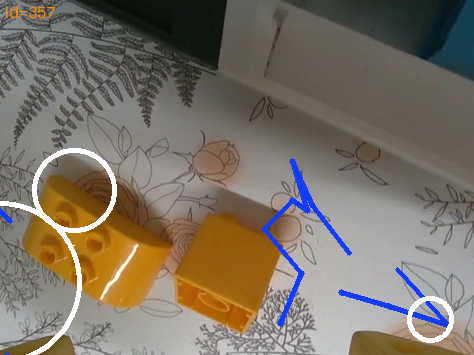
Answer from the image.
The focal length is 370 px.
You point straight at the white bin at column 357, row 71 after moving four centimetres right and six centimetres up.
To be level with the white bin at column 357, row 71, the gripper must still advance three centimetres.
